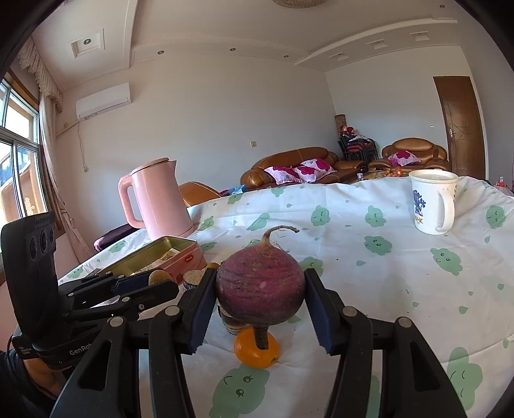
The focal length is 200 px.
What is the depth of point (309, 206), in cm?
45.0
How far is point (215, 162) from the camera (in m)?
2.735
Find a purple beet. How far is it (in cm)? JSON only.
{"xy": [260, 291], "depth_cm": 8.9}
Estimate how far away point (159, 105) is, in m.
2.125
